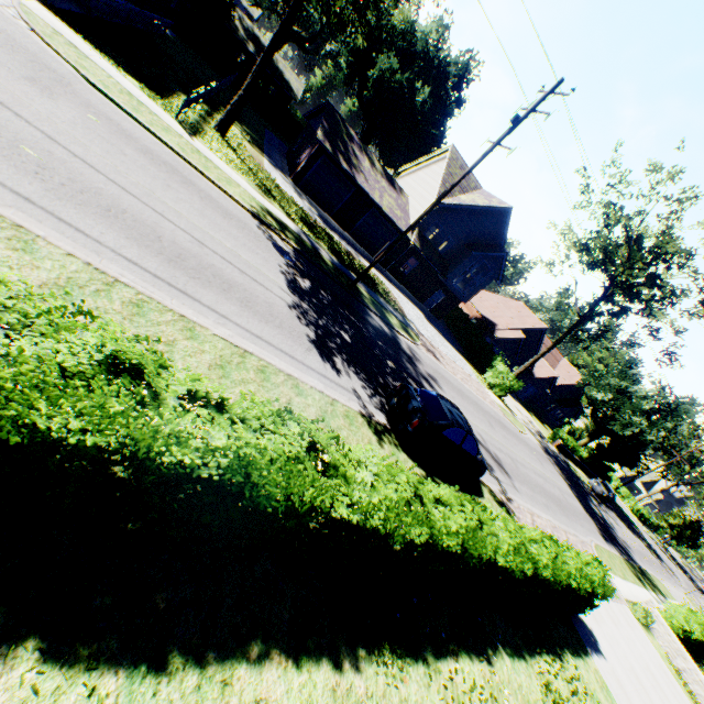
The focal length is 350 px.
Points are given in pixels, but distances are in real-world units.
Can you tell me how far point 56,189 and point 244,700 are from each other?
8.81 m

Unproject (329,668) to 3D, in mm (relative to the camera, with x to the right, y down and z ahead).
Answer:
(-299, 4197, 4672)

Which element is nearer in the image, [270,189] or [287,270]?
[287,270]

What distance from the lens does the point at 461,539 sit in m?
6.00

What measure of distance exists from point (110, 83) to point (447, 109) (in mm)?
66812

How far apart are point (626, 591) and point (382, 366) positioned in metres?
19.6

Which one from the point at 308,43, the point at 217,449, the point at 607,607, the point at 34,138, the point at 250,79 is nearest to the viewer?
the point at 217,449

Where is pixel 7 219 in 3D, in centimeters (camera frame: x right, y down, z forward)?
(-530, -204, 541)

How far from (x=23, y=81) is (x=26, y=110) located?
1.47 m

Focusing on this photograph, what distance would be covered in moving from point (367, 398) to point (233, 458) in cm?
786

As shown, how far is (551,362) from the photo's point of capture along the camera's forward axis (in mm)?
49750

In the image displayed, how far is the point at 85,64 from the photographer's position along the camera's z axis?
1162 centimetres

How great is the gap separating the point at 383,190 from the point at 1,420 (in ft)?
99.9

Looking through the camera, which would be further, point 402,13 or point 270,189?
point 402,13

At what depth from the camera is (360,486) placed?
4758 mm

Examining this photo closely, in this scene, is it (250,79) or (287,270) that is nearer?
(287,270)

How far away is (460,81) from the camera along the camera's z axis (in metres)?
58.7

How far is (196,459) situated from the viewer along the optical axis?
339 cm

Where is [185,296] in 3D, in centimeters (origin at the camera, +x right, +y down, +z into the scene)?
(-362, -121, 764)

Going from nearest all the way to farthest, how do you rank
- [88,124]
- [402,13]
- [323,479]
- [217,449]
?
[217,449]
[323,479]
[88,124]
[402,13]

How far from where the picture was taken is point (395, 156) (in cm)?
6012

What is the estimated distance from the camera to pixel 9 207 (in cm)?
574

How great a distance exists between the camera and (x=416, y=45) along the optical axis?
5288 cm
